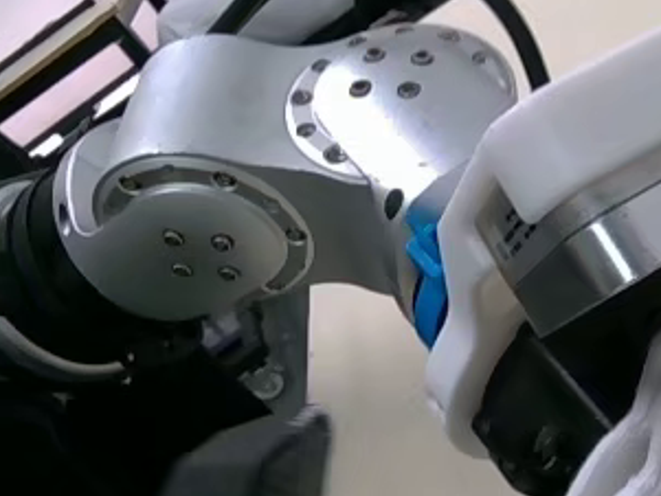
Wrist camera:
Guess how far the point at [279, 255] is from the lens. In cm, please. 22.6 centimetres
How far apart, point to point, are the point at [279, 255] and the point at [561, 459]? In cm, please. 9.9 centimetres
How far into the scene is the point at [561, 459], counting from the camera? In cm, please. 15.2 centimetres
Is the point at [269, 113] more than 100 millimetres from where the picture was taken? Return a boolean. true
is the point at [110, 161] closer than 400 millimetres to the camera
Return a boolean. true
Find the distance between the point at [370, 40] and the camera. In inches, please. 8.9 inches
